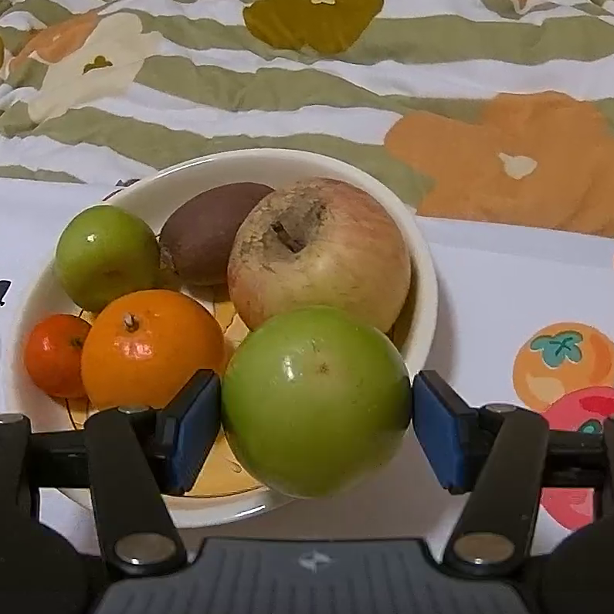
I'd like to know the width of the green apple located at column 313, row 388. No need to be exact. about 4 centimeters
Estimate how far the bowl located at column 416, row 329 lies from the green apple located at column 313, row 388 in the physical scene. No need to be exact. about 10 centimeters
